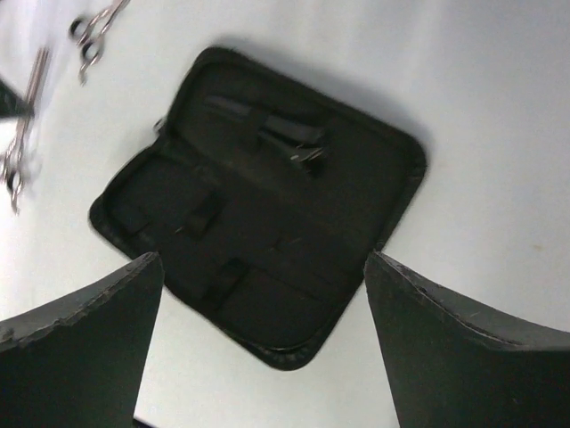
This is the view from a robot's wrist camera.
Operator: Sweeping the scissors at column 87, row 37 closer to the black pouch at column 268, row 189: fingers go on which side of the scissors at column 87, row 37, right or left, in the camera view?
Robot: left
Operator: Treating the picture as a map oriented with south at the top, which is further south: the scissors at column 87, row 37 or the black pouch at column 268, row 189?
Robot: the scissors
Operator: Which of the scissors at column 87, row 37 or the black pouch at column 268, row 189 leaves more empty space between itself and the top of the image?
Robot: the black pouch
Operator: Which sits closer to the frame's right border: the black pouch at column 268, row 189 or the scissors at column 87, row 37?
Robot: the black pouch
